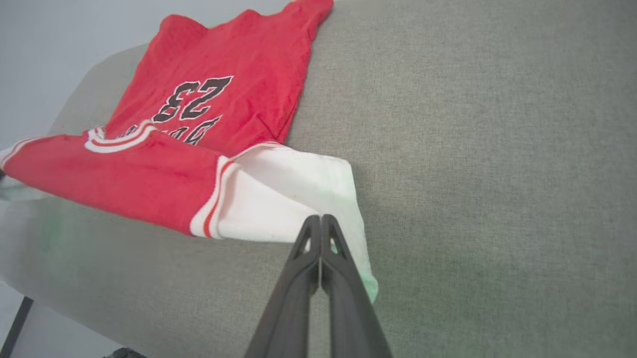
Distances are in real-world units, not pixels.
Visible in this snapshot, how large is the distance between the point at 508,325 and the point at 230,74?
1.183 ft

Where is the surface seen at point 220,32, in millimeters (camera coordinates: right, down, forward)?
(-147, -224, 371)

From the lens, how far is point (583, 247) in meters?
0.15

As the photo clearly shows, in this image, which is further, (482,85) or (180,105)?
(180,105)

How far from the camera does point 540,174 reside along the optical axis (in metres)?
0.17

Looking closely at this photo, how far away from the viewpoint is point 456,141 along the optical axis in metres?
0.20

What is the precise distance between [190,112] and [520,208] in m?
0.34

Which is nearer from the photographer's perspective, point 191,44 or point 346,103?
point 346,103

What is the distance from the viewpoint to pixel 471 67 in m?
0.23

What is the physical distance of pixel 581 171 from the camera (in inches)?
6.60

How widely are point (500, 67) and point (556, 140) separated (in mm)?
84

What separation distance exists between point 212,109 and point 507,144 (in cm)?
29.4

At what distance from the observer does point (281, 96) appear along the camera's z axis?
266 mm

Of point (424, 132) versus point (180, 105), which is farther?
point (180, 105)

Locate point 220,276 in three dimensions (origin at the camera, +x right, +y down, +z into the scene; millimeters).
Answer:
(-91, 93, 233)

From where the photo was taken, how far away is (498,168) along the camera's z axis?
0.19 m

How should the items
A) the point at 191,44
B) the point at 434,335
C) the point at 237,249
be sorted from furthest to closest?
the point at 191,44, the point at 237,249, the point at 434,335

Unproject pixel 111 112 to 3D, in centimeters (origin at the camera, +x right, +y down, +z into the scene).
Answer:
(-34.6, -11.2, 40.7)

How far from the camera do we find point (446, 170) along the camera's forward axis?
0.648 feet

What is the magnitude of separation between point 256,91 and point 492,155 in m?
0.23

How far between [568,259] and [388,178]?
5.06 inches

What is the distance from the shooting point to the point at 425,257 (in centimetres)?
18.3

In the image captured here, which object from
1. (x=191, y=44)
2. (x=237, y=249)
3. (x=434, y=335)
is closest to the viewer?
(x=434, y=335)
